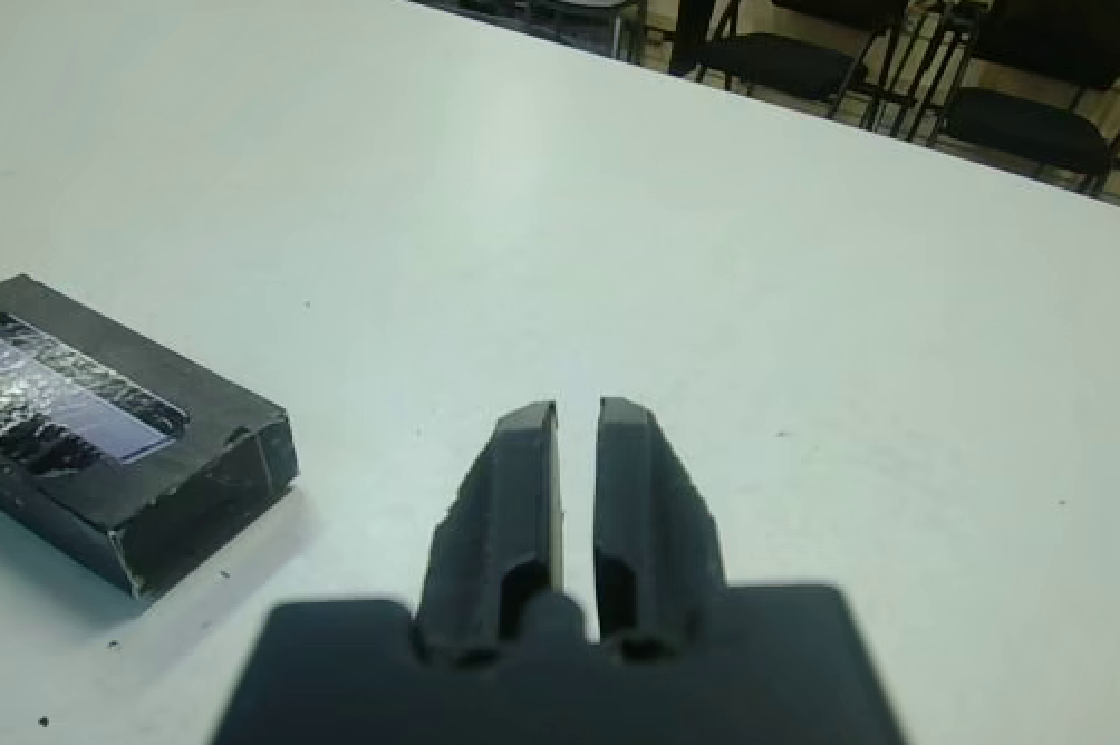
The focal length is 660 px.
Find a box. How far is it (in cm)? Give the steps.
Location: (108, 440)
Endpoints: (7, 512), (122, 326)
Apparent size = sqrt((122 - 7)**2 + (512 - 326)**2) = 219 px
True size ~ 6.1 cm
Distance = focal length * true size / apparent size = 660 * 6.1 / 219 = 18.4 cm
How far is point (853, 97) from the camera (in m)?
2.322
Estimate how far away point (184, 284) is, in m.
0.275
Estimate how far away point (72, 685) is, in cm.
15.3
